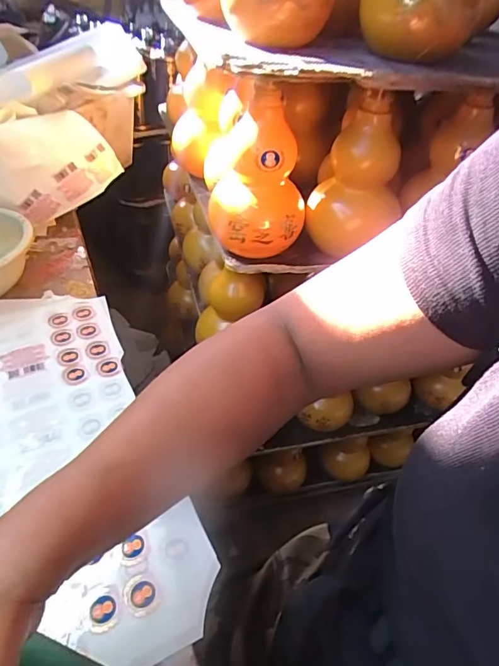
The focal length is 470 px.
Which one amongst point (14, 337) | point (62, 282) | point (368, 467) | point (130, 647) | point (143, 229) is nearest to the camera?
point (130, 647)

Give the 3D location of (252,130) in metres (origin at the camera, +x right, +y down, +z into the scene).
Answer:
(0.003, -0.204, 0.476)

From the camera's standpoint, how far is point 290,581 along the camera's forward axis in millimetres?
408

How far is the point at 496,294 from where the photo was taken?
0.712 ft

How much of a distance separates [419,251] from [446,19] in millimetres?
274

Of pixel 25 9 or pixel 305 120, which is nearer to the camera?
pixel 305 120

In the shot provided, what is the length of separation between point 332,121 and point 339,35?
0.167 meters

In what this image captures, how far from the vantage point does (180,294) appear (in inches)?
38.24

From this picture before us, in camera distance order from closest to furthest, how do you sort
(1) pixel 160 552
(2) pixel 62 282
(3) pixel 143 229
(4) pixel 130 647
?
(4) pixel 130 647
(1) pixel 160 552
(2) pixel 62 282
(3) pixel 143 229

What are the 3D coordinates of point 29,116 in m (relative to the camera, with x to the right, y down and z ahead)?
(-0.281, -0.275, 0.601)

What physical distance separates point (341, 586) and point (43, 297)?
45.3 cm

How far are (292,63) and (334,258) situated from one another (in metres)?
0.201

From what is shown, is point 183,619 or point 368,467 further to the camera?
point 368,467

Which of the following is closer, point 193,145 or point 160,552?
point 160,552

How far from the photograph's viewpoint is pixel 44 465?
1.294 ft

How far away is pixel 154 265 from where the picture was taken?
1540 mm

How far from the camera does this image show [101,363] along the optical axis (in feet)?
1.593

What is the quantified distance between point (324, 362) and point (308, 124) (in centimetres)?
44.2

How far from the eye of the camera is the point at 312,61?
0.380 metres

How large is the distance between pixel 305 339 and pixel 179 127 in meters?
0.429

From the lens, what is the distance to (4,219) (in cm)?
61.4

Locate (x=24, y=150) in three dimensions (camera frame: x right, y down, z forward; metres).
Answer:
(-0.282, -0.229, 0.591)

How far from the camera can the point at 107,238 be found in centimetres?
144.5
